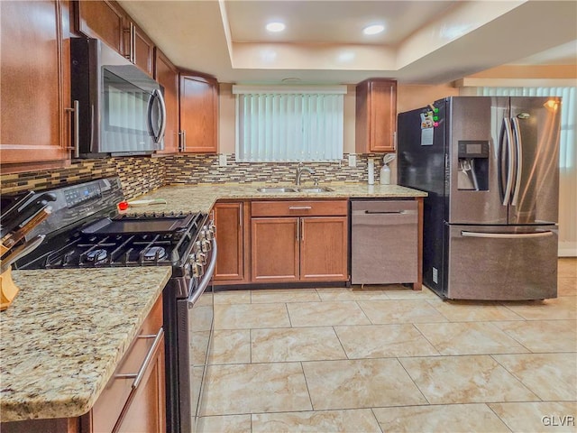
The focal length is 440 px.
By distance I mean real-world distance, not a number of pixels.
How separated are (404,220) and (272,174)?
4.60 ft

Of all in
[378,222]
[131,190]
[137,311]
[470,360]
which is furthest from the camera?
[378,222]

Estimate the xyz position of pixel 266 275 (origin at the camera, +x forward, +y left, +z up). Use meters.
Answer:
(3.82, 0.19, -0.51)

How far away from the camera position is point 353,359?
2562 millimetres

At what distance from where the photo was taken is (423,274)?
393 cm

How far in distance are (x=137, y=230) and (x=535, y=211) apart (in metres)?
2.97

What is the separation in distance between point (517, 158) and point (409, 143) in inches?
38.6

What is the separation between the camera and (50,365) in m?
0.78

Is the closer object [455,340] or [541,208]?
[455,340]

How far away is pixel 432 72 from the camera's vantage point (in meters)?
3.85

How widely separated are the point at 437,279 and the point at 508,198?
0.84m

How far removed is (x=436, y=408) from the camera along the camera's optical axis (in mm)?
2070

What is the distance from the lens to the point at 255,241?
3.77 metres

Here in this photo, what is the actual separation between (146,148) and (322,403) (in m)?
1.53

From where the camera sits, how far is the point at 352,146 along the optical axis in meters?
4.46

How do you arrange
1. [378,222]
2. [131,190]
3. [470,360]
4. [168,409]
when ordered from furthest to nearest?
[378,222] → [131,190] → [470,360] → [168,409]

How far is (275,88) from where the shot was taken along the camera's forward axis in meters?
4.26

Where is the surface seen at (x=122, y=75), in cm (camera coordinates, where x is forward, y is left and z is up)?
(179, 67, 57)

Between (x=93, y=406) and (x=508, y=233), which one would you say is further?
(x=508, y=233)

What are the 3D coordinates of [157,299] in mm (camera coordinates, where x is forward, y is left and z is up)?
(1267, 376, -236)

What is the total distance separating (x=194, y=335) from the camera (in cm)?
159

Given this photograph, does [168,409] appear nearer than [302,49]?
Yes

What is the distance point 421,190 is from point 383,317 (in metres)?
1.27
